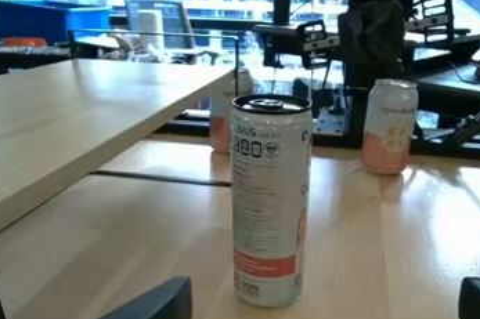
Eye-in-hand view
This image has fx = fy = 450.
the slim white can @ (393, 100) max extent - 12.1 cm
the slim white can @ (393, 100) camera distance - 57.8 cm
the slim white can @ (393, 100) est. width - 6.2 cm
